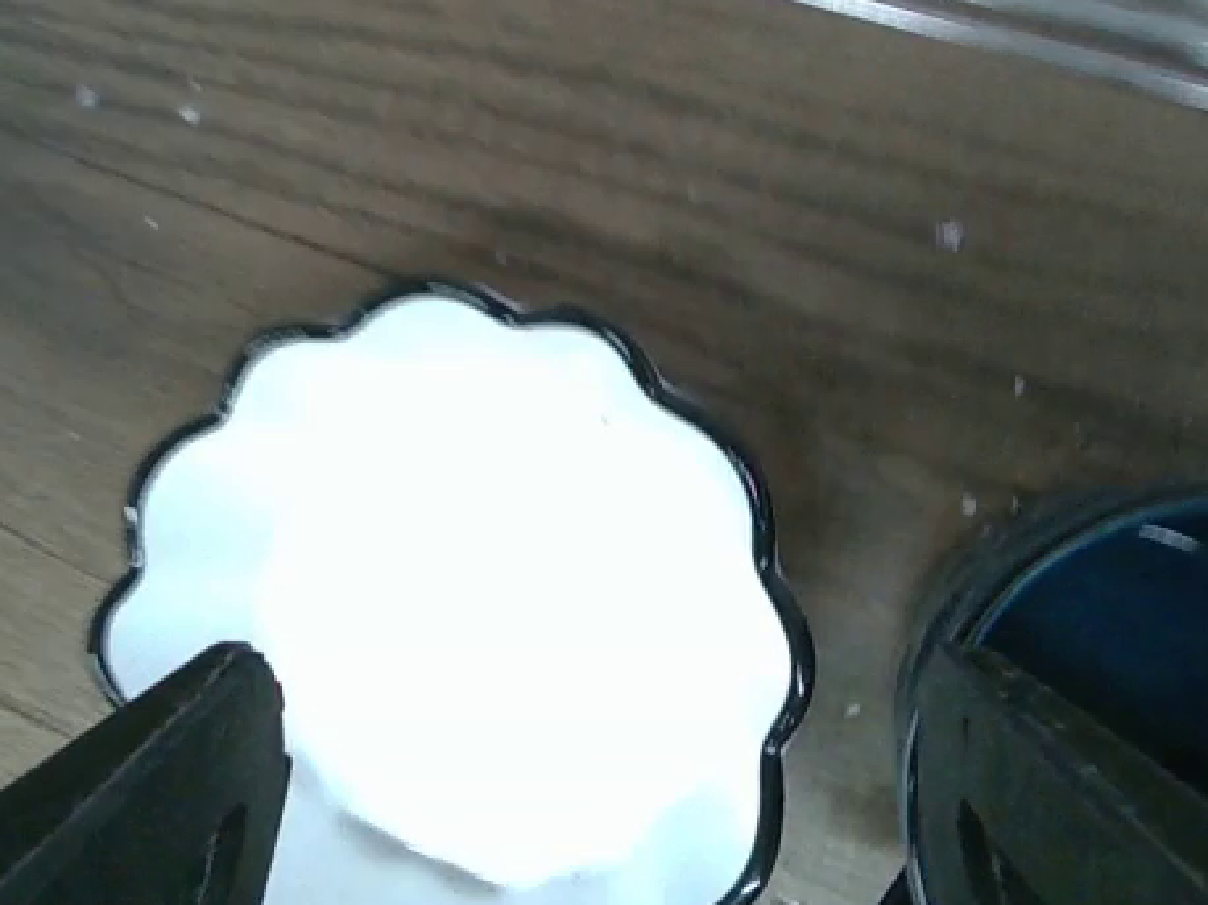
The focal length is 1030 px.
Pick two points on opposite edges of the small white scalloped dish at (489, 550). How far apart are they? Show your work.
Actual span ≈ 14.0 cm
Edges: (96, 626), (803, 626)
Span in the image = 803 − 96 = 707 px
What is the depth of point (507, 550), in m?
0.232
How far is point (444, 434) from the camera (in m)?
0.231
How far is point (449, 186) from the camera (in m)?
0.251
